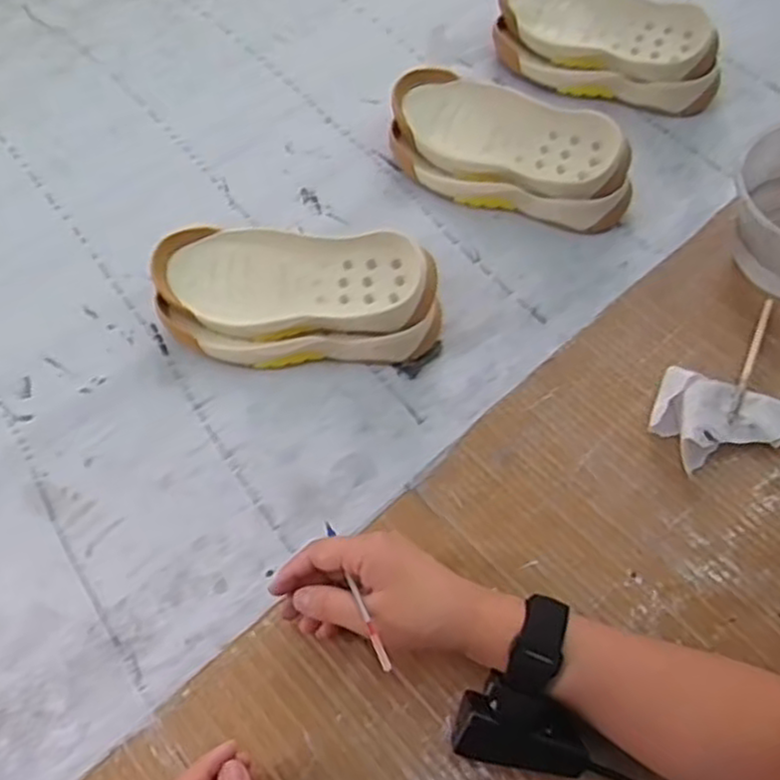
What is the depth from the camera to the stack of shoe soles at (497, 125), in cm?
66.9
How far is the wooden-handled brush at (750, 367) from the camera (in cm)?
54.1
